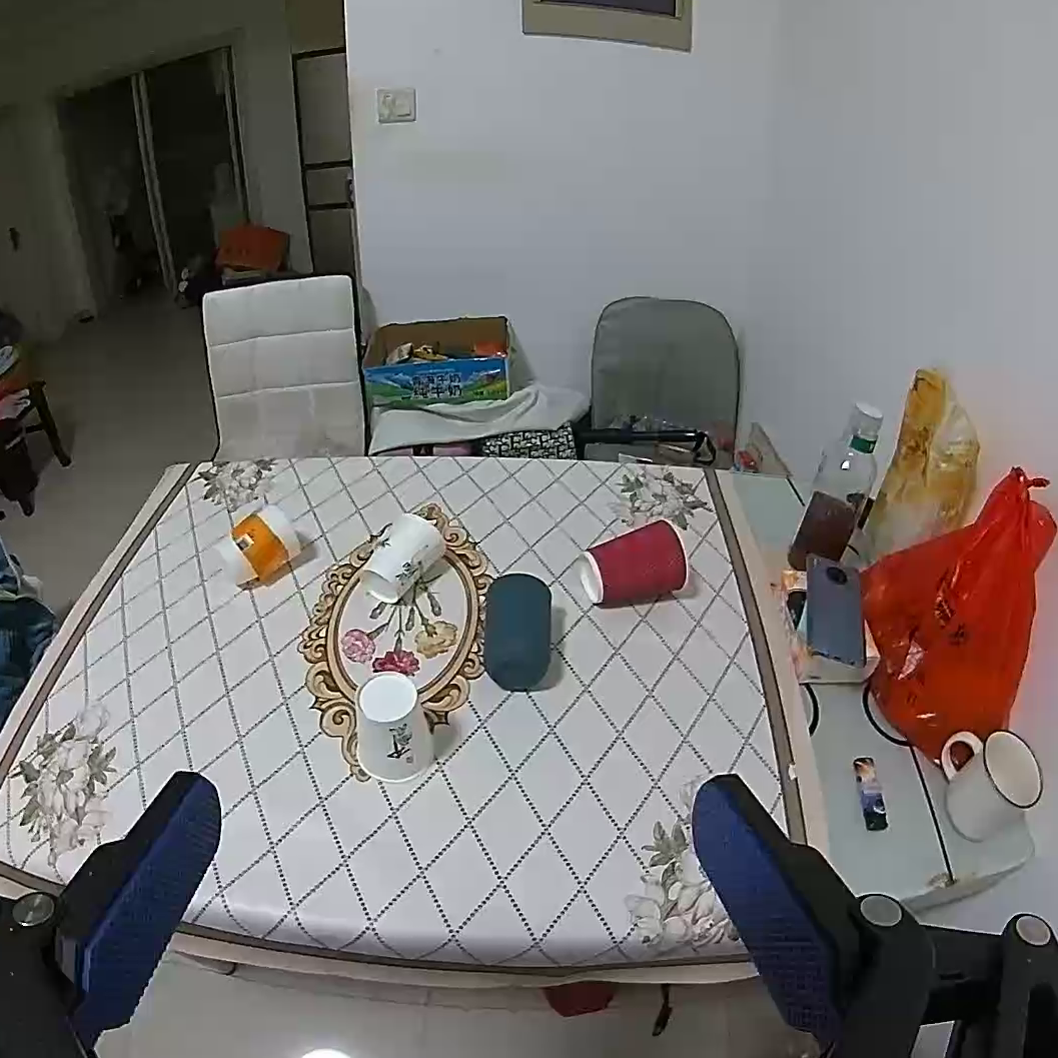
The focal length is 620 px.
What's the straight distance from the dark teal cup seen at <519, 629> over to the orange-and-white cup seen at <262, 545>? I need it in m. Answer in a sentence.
The distance from the dark teal cup seen at <519, 629> to the orange-and-white cup seen at <262, 545> is 0.321 meters.
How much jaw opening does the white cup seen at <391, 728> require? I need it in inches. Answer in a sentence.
From the image, the width of the white cup seen at <391, 728> is estimated at 2.5 inches.
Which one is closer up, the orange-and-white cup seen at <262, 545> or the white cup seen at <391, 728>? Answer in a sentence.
Of the two, the orange-and-white cup seen at <262, 545> and the white cup seen at <391, 728>, the one nearest the camera is the white cup.
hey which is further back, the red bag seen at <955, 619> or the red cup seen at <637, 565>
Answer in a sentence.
In this photo, of the red bag seen at <955, 619> and the red cup seen at <637, 565>, the more distant one is the red cup.
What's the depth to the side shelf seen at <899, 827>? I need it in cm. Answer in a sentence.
The camera sees the side shelf seen at <899, 827> at a depth of 50.2 centimeters.
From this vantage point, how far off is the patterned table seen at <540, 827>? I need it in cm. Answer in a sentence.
In camera coordinates, the patterned table seen at <540, 827> has a depth of 53.8 centimeters.
